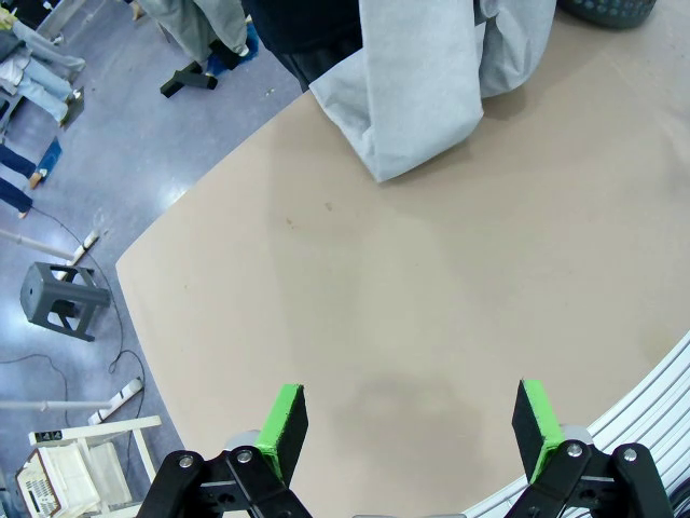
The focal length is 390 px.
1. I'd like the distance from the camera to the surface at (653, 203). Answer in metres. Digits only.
0.360
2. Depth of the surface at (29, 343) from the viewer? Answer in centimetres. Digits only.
202.3
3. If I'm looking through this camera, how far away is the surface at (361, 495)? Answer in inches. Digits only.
16.0
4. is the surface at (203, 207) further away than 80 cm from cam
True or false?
False.
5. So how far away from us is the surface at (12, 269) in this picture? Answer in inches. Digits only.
90.5
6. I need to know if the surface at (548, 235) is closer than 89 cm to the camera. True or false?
True.
